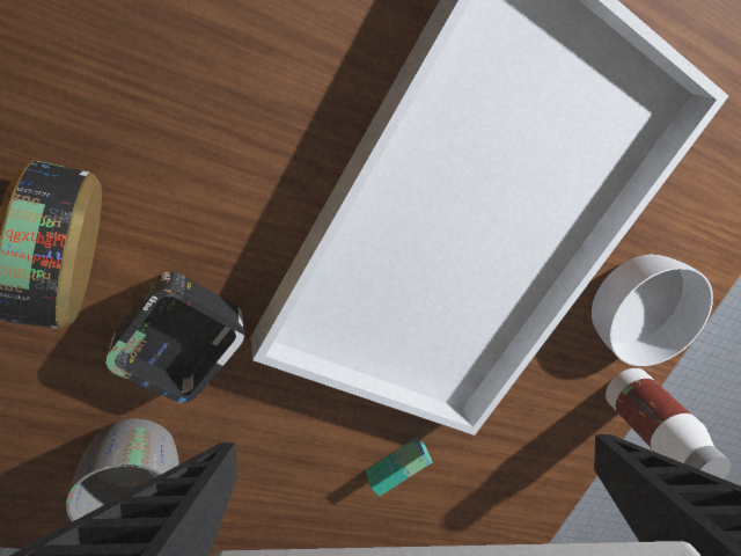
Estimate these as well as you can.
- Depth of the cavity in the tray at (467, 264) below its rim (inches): 1 inch
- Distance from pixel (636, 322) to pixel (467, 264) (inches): 7 inches
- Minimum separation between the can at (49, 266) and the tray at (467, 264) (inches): 4 inches
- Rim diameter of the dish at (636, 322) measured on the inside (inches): 3 inches
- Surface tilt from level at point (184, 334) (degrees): 0 deg
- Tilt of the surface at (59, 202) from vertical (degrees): 34 deg
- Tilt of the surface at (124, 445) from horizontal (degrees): 87 deg
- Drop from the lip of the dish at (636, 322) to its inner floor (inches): 1 inch
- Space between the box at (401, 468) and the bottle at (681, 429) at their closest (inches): 7 inches
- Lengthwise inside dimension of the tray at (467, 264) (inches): 11 inches
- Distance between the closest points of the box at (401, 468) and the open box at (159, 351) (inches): 7 inches
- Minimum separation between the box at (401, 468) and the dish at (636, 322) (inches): 7 inches
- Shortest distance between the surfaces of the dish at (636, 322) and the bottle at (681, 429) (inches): 1 inch
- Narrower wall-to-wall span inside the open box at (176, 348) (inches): 2 inches
